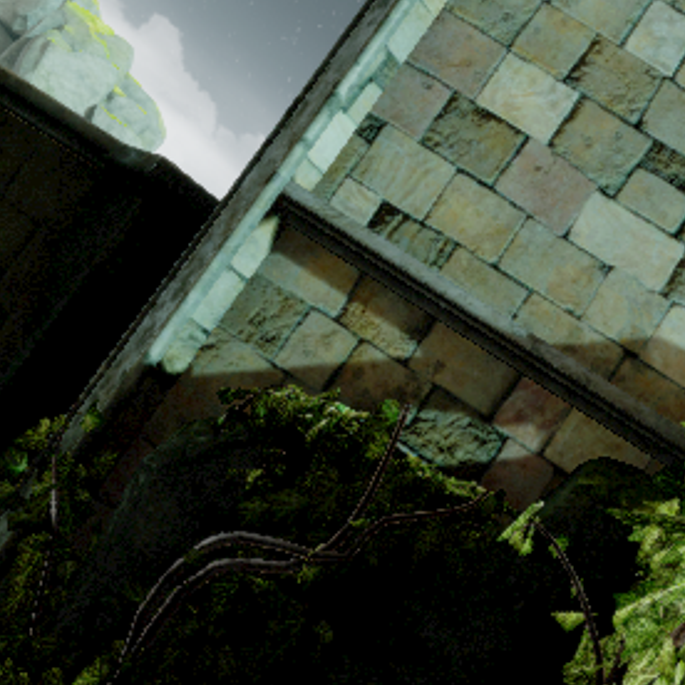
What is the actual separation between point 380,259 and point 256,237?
848 millimetres

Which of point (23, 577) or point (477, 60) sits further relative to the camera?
point (477, 60)

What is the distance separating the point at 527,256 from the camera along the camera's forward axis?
551 centimetres

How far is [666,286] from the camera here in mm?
5294

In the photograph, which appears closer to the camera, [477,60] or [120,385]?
[120,385]

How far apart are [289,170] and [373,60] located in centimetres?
97

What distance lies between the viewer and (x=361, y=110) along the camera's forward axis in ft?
19.6

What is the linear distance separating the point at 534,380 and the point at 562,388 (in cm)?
19

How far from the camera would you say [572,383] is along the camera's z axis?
5.11m

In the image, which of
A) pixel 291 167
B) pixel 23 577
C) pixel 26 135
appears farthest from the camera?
pixel 26 135

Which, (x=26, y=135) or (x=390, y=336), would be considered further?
(x=26, y=135)

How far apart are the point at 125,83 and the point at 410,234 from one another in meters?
50.5

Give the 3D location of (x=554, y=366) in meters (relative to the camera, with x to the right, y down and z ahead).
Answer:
(1.41, 0.15, 5.12)

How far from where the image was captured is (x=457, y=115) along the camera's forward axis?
590cm

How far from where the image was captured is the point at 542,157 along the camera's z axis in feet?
18.7

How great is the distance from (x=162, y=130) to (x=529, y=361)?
52275 millimetres

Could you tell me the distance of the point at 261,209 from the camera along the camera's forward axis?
569 cm

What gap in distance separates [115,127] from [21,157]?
43013mm

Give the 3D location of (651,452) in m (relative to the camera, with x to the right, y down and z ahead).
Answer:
(2.05, 0.71, 4.95)

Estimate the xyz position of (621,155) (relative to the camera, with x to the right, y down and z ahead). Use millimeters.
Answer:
(1970, -1280, 5624)

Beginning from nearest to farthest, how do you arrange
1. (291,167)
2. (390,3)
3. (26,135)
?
(291,167) → (390,3) → (26,135)

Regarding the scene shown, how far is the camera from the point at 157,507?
15.1 ft

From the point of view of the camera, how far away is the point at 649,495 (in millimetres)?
4388
